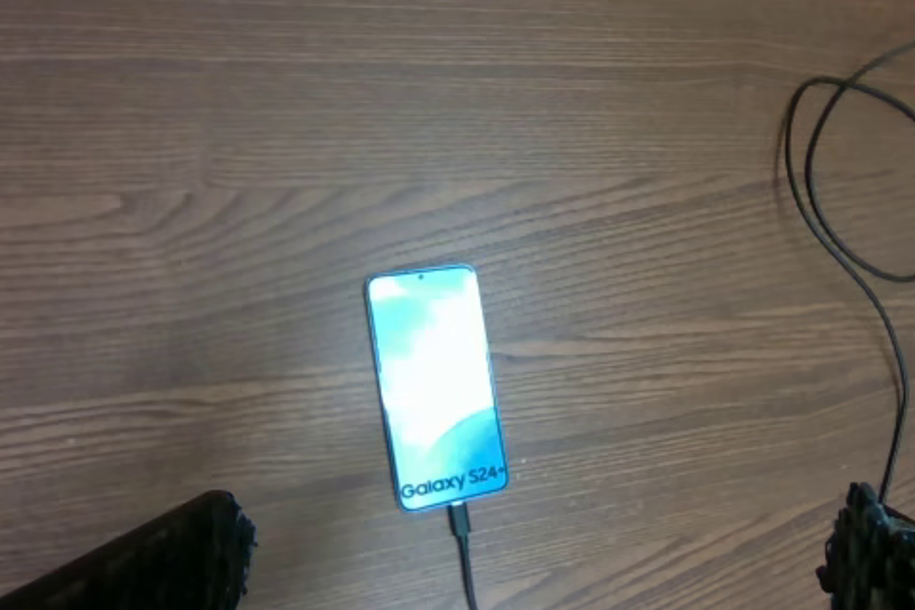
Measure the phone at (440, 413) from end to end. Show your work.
True size ≈ 15.6 cm
Opposite edges: (418, 270), (454, 500)
Apparent size = √((454 - 418)² + (500 - 270)²) = 233 px
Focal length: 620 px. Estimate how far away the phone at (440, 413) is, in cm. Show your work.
Distance = focal length · true size / apparent size = 620 · 15.6 / 233 = 41.5 cm
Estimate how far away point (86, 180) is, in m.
0.375
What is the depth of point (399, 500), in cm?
40.5
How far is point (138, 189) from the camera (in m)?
0.384
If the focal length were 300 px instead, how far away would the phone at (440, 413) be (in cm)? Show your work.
Distance = focal length · true size / apparent size = 300 · 15.6 / 233 = 20.1 cm
